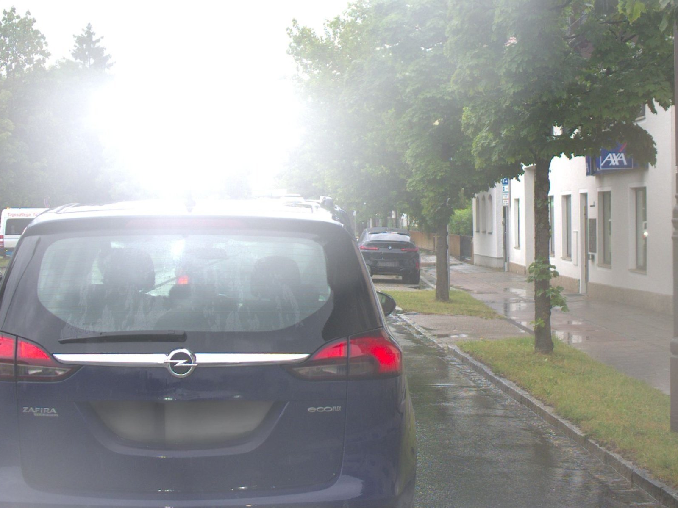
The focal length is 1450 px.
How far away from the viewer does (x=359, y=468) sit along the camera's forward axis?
522cm

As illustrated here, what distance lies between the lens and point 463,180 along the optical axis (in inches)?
1113

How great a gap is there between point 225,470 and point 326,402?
0.43m

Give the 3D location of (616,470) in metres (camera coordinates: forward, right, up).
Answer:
(9.65, 1.84, -1.42)

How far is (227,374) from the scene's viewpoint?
5186mm

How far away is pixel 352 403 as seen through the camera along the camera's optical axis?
17.2 feet

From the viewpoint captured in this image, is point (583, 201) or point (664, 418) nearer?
point (664, 418)

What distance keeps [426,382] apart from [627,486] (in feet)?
13.1

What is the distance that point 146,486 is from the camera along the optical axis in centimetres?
511

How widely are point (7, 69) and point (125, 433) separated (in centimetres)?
5349

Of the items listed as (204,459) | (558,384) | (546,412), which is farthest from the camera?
(558,384)

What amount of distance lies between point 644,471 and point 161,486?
4451 millimetres

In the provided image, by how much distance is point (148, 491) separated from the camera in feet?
16.8

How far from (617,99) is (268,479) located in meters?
11.1

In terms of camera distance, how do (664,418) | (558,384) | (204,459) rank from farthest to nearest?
(558,384) > (664,418) > (204,459)

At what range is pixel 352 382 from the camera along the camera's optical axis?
17.3ft

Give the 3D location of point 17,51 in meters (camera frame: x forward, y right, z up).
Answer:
(56.41, -12.57, 7.84)

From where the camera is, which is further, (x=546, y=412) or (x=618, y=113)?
(x=618, y=113)

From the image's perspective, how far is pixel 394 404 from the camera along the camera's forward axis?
5290 mm

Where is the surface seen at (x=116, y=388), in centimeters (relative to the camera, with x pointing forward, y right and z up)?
(510, -78, -47)

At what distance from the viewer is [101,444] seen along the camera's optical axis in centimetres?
519

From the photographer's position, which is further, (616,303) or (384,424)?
(616,303)

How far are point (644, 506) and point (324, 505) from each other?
3.52 m
